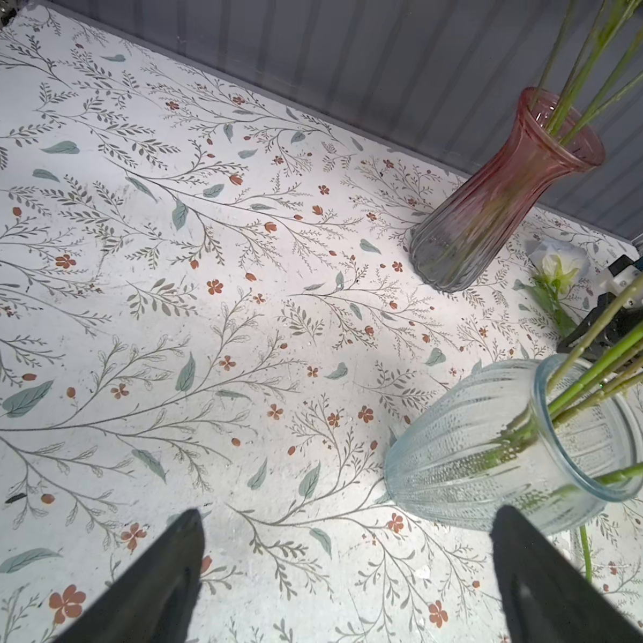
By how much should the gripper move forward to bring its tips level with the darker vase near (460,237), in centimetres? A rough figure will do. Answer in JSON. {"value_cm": 36}
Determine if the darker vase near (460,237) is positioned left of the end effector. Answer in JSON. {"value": false}
